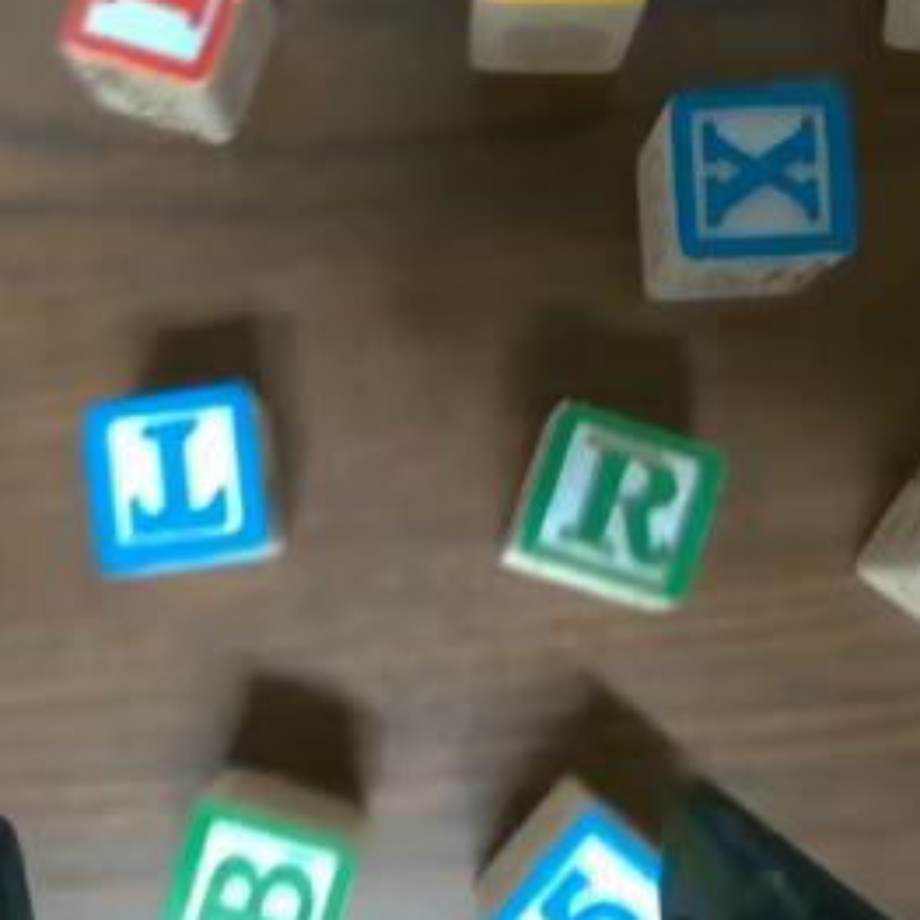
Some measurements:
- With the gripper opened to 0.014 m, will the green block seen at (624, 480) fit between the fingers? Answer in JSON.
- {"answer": false}
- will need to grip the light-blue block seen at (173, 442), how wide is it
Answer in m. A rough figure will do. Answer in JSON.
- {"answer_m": 0.03}
